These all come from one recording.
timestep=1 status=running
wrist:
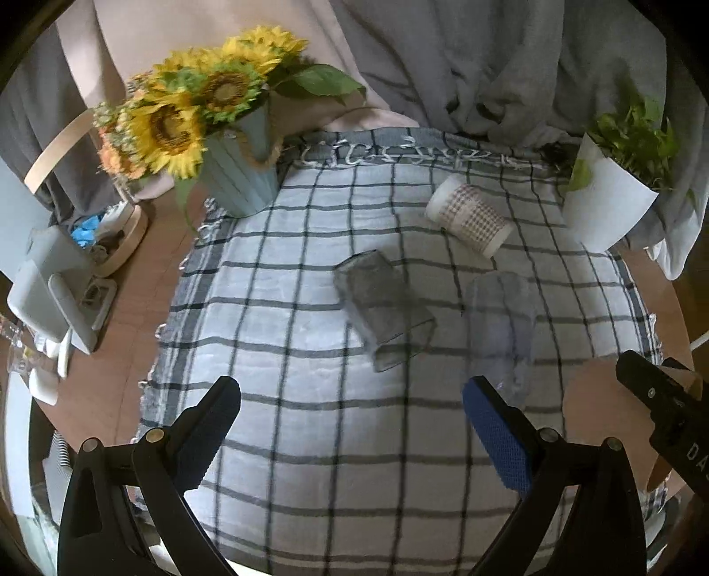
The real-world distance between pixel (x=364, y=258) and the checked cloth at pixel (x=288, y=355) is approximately 12 cm.
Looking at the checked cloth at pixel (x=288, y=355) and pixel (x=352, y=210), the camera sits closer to the checked cloth at pixel (x=288, y=355).
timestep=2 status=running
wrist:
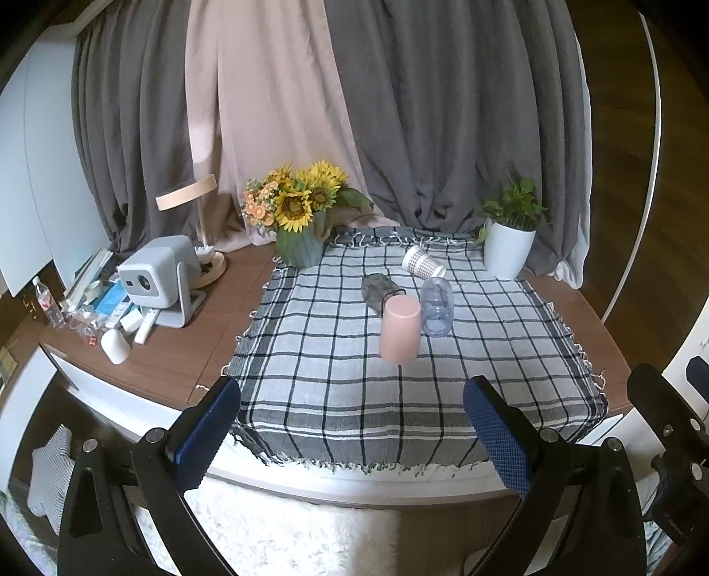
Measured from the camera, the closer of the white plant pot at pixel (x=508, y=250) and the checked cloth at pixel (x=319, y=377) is the checked cloth.
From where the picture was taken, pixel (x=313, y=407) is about 40 cm away.
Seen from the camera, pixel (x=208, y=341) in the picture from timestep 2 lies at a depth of 52 cm.
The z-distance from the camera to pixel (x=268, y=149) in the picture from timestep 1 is 31 cm.
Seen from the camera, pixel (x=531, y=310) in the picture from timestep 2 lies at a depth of 54 cm.
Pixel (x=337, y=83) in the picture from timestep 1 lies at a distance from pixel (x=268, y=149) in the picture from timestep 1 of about 13 cm.
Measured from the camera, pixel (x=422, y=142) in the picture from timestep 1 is 39 cm away.
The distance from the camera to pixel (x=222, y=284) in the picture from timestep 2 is 69 cm.
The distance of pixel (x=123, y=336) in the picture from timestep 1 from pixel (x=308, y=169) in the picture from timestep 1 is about 41 cm.
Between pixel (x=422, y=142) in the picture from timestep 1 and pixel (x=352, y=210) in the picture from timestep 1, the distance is 19 cm.
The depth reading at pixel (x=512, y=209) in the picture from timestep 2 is 56 cm.
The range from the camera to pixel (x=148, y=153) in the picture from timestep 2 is 60 cm.
